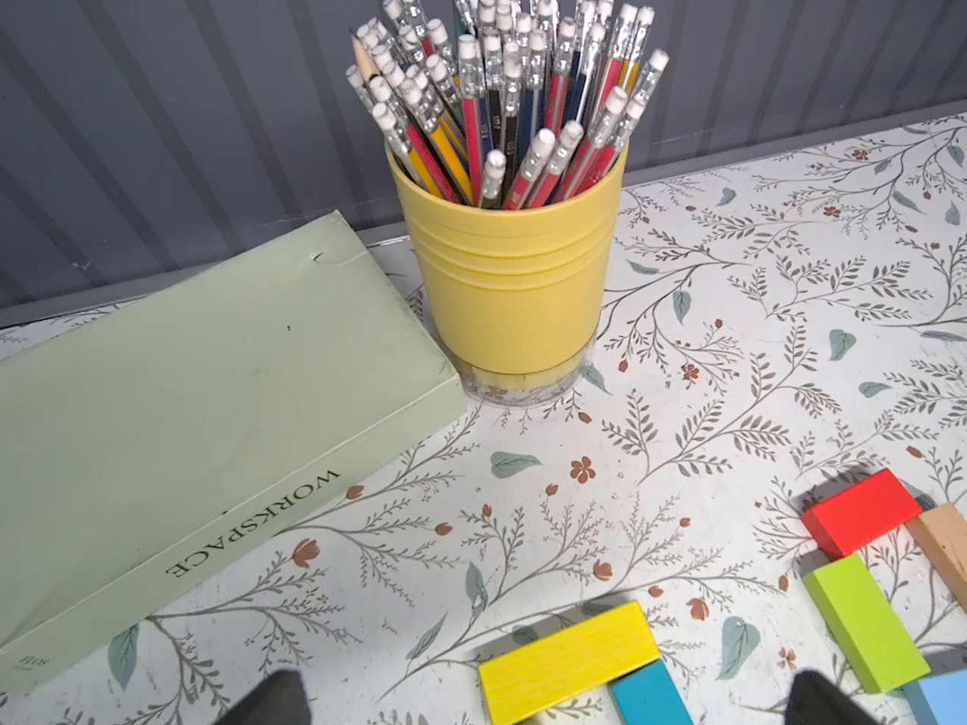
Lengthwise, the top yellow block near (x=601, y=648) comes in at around 8.9 cm.
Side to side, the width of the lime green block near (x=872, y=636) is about 3.3 cm.
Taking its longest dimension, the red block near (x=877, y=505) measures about 6.3 cm.
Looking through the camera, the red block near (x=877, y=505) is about 29.8 cm away.
